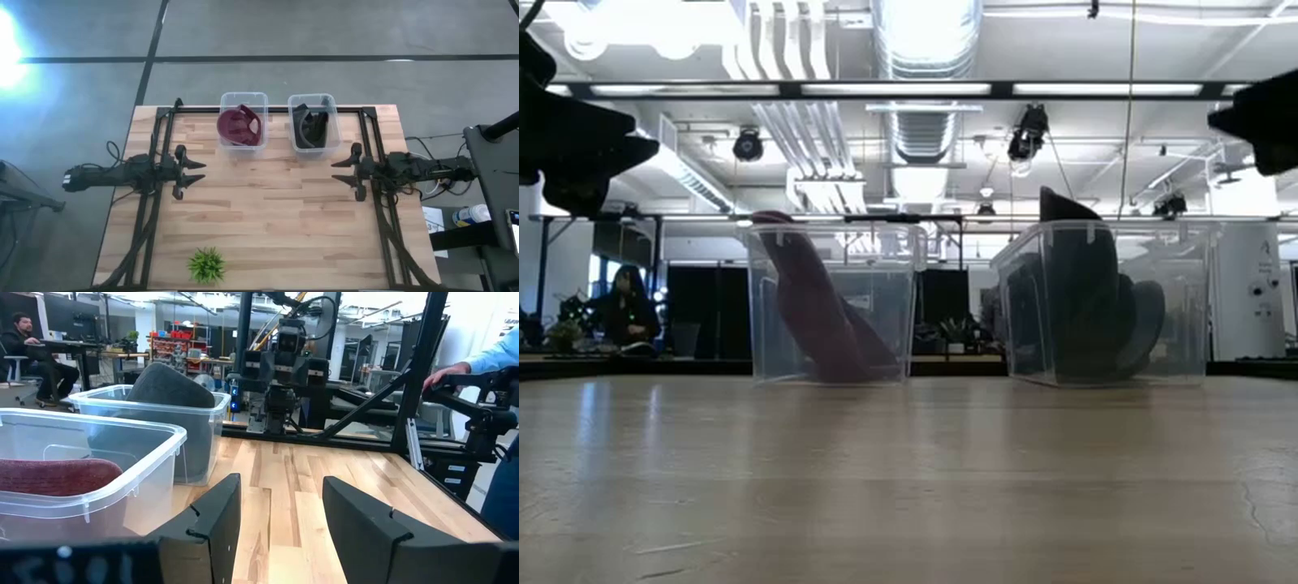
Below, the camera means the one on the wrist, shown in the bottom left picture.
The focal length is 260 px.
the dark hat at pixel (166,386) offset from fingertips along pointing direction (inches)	15.2
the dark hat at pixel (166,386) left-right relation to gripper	left
